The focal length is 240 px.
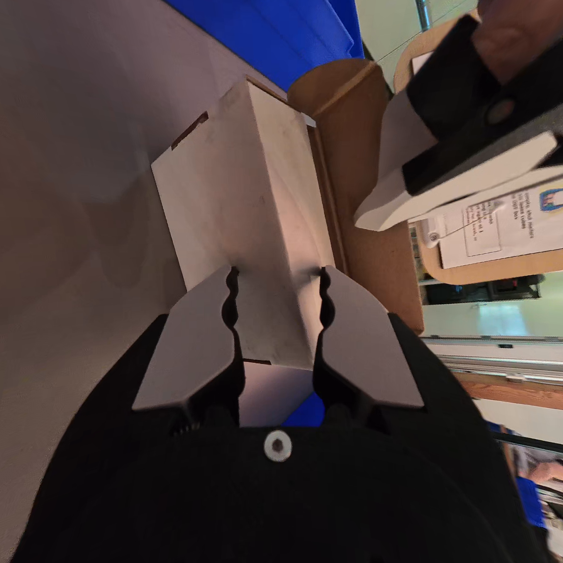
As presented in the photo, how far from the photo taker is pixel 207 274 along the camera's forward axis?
0.16 m

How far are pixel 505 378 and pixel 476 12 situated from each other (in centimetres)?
306.8

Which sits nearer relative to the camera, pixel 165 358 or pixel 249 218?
pixel 165 358

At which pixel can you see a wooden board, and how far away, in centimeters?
[469,273], 33.7 centimeters

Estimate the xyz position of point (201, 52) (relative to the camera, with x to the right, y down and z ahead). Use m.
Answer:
(-0.076, -0.219, 0.226)

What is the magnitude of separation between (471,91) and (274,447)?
126mm

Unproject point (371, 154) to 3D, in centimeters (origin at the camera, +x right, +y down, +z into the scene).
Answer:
(5.4, -7.7, 14.2)

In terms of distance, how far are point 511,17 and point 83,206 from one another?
0.667 feet

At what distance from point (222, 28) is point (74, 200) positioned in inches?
8.86

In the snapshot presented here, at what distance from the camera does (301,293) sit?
12.6 cm

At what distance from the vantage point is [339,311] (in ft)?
0.31

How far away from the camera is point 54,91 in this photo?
0.14 metres

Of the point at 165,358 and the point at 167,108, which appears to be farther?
the point at 167,108

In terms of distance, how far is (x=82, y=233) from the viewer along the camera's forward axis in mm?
141

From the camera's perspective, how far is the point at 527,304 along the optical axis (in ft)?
11.95

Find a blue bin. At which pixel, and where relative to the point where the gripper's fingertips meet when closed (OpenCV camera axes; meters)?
[289,33], offset (0.010, -0.246, 0.095)

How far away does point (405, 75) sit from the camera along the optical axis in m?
0.32

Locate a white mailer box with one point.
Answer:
(243, 188)

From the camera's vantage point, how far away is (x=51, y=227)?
130 mm

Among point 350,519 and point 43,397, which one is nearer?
point 350,519
